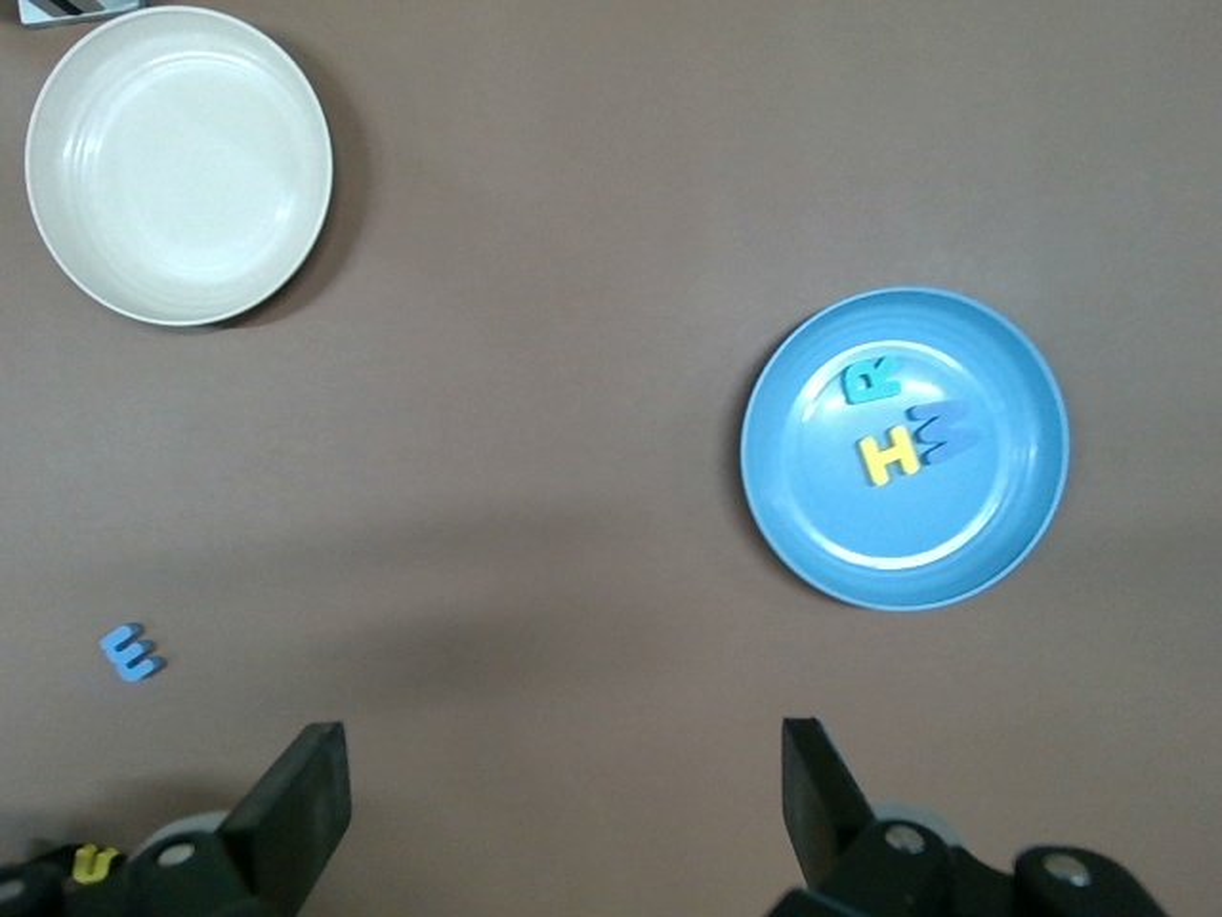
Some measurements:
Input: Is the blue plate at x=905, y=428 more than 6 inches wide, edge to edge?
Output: yep
